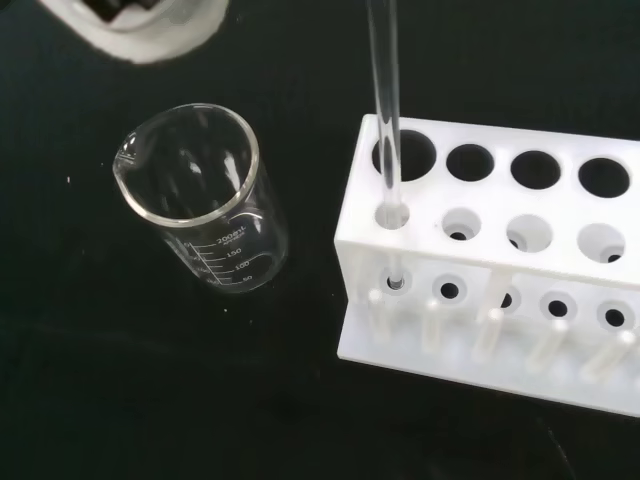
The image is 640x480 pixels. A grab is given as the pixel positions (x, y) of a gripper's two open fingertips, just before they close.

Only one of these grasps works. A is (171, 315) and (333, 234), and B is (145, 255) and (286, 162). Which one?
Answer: B

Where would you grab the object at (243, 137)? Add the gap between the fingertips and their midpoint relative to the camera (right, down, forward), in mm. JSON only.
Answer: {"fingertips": [[129, 238], [283, 151]], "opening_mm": 90, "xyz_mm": [-59, -24, 314]}

